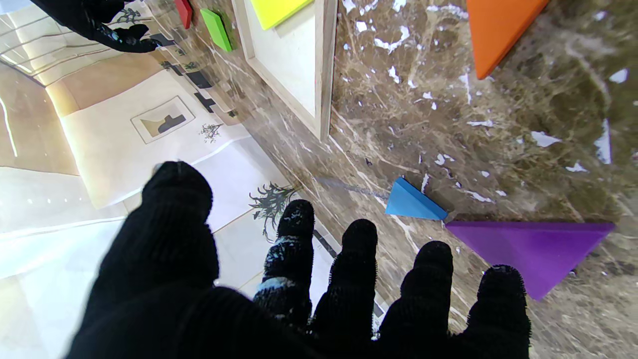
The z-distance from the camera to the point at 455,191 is 17.9 cm.
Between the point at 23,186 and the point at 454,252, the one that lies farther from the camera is the point at 23,186.
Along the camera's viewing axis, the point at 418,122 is 17.5 cm out.
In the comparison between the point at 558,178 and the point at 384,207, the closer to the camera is the point at 558,178.
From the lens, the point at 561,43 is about 9.8 cm away.
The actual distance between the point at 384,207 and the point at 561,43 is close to 18.9 cm.
